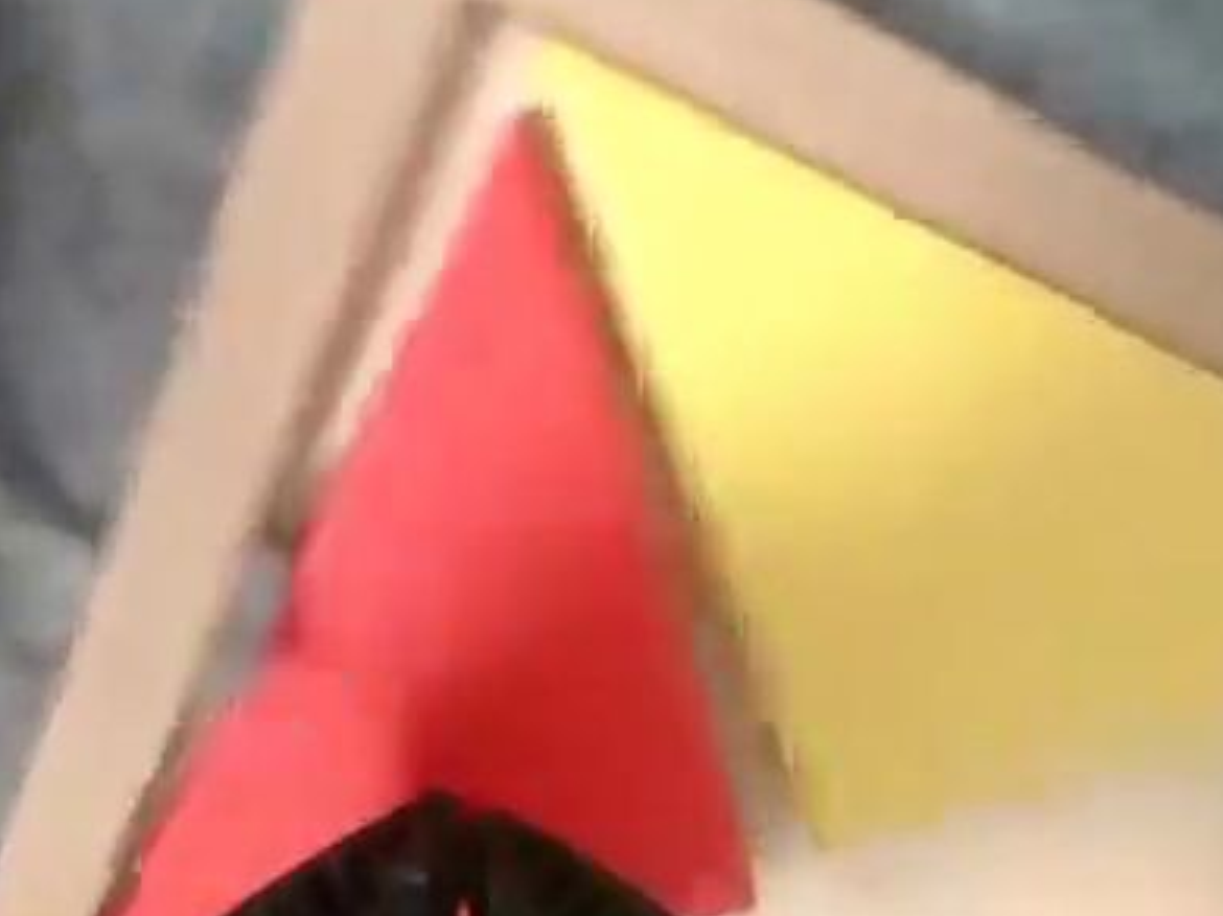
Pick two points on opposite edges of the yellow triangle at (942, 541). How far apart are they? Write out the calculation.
Actual span ≈ 4.6 cm
Endpoints: (807, 808), (1065, 299)
Span in the image = √((1065 − 807)² + (808 − 299)²) = 571 px
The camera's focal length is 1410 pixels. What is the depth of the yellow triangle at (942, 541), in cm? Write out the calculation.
Depth = focal length × actual span ÷ span in the image = 1410 × 4.6 ÷ 571 = 11.4 cm
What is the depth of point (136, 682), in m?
0.117
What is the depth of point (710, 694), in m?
0.125
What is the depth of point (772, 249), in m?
0.102
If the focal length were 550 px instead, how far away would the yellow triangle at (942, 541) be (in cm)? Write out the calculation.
Depth = focal length × actual span ÷ span in the image = 550 × 4.6 ÷ 571 = 4.4 cm
